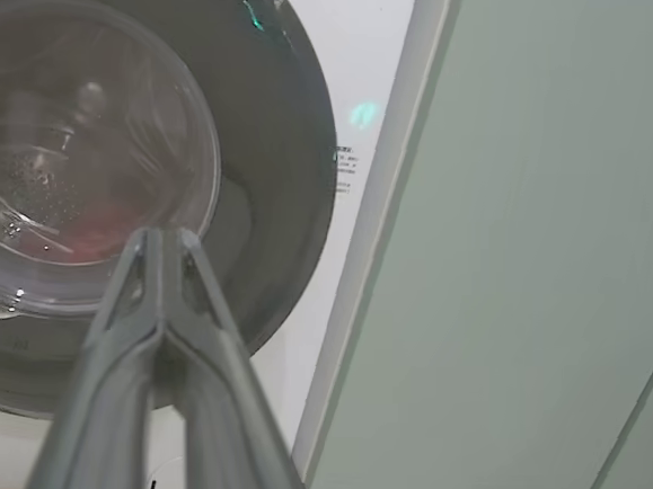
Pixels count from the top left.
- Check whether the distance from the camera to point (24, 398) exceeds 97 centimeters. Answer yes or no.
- no
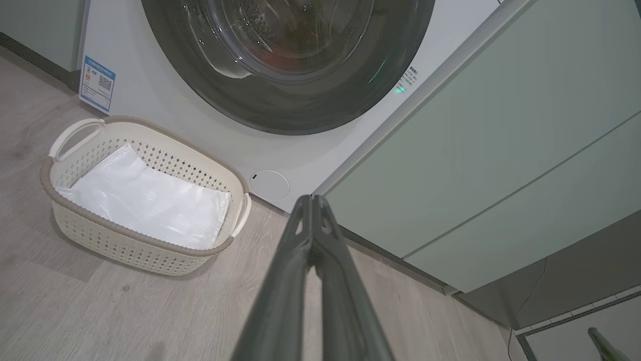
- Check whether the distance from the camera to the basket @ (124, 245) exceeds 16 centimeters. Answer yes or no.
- yes
